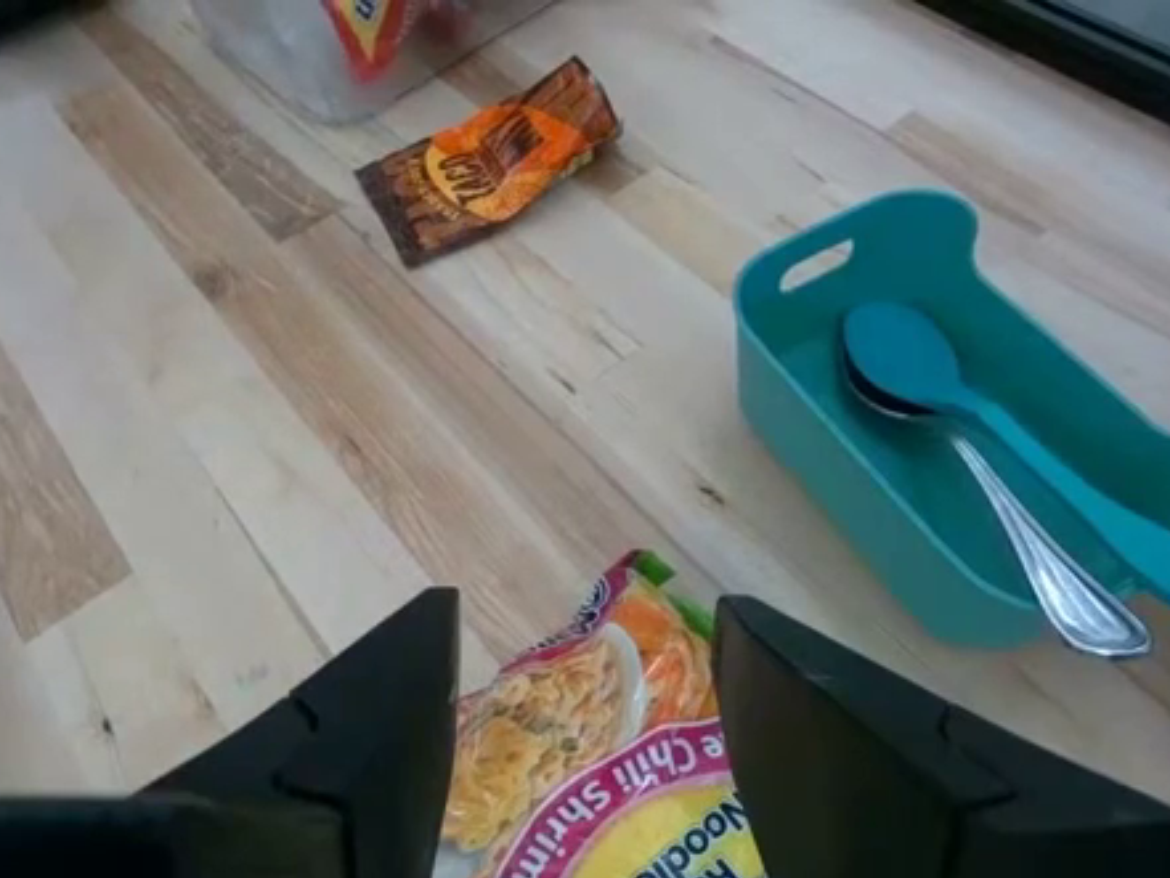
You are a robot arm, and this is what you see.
Operator: Seen from the camera, does reaching the orange snack wrapper from its right put the hand between the teal caddy and the orange snack wrapper?
Robot: yes
Operator: If the teal caddy were exchanged with the orange snack wrapper, would the teal caddy have to travel rightward in the camera's view?
Robot: no
Operator: To stretch a string straight from the camera to one object, which needs the shorter string, the orange snack wrapper or the teal caddy?
Robot: the teal caddy
Operator: A gripper starting at the camera moves straight at a fixed speed. Which of the teal caddy or the orange snack wrapper takes more time to reach?
Robot: the orange snack wrapper
